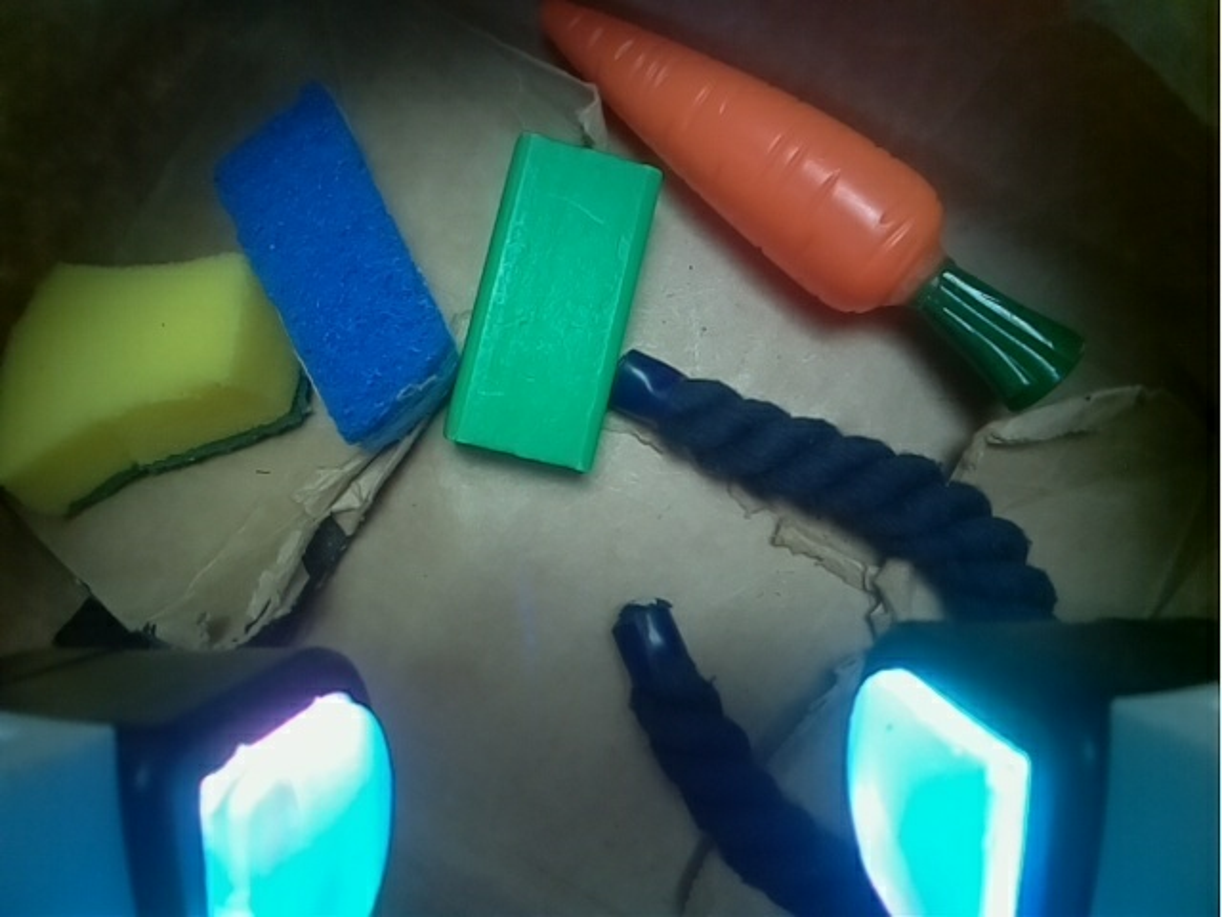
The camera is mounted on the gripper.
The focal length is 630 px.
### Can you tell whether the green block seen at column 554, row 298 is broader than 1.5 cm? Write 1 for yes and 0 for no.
1

